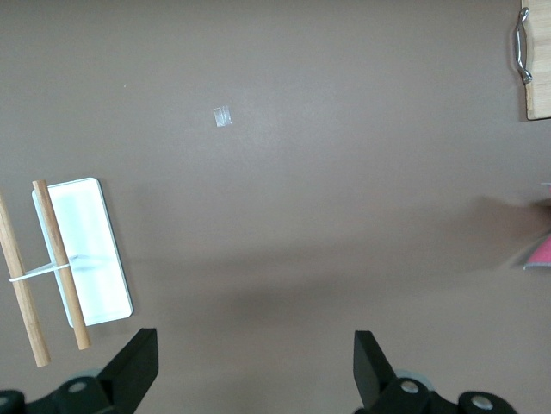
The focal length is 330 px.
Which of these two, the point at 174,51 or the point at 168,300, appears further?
the point at 168,300

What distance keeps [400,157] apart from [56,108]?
0.565 metres

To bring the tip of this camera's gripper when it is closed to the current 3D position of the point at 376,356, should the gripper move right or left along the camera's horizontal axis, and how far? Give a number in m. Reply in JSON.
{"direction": "right", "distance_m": 0.047}

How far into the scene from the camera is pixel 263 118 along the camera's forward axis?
54.1 cm

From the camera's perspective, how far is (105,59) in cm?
52.4

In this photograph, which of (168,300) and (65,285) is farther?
(168,300)

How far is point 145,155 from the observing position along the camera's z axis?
1.775 ft

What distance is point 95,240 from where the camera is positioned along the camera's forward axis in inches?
21.70

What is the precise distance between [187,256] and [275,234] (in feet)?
0.500

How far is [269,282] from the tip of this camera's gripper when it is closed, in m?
0.409

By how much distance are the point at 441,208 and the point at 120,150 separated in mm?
543

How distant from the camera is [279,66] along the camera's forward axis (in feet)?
1.750

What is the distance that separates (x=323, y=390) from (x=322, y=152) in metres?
0.419

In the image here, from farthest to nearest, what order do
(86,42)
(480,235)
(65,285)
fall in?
(480,235), (86,42), (65,285)

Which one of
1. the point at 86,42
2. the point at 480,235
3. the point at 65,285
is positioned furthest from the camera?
the point at 480,235

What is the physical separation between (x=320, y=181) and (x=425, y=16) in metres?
0.313

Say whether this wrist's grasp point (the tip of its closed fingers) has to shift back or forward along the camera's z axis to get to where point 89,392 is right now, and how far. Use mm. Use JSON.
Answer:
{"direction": "back", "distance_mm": 64}

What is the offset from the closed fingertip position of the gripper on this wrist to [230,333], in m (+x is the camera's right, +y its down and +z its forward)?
(-0.073, 0.150, 0.412)

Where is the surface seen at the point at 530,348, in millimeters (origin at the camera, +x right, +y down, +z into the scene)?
(455, 249, 597)

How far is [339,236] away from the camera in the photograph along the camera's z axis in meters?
0.565

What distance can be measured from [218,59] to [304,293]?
1.344 ft

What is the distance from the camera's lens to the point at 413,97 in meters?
0.545

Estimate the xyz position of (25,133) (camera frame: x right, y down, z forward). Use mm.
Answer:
(-407, -124, 531)

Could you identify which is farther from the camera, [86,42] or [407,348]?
[407,348]

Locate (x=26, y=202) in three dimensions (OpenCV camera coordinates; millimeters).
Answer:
(-414, -14, 543)

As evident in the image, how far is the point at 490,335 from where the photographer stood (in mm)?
592

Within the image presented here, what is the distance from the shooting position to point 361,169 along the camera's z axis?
55.4 centimetres
